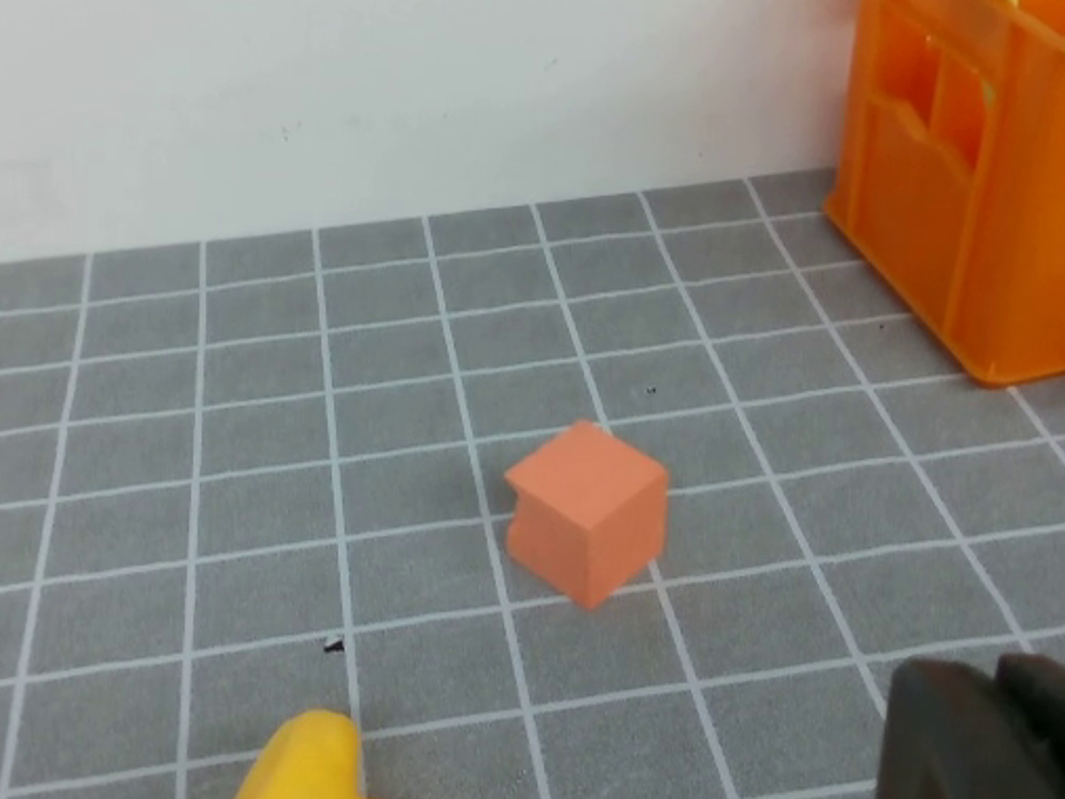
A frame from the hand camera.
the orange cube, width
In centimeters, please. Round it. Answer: 5 cm
